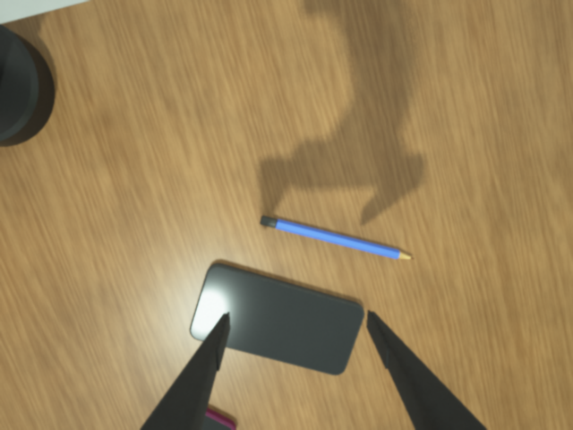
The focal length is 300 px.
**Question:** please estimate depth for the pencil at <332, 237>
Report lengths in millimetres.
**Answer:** 252

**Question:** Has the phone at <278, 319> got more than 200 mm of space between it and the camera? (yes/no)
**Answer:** Yes

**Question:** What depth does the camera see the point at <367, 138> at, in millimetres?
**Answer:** 253

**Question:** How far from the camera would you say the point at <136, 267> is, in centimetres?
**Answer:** 25.1

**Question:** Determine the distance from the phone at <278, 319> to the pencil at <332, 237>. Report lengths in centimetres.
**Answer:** 8.5

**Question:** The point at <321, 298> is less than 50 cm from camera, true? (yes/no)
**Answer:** Yes

